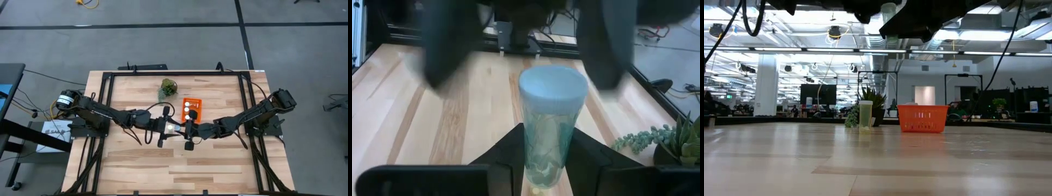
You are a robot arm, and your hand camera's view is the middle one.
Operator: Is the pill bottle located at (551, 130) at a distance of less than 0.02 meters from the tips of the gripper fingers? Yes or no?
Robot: No.
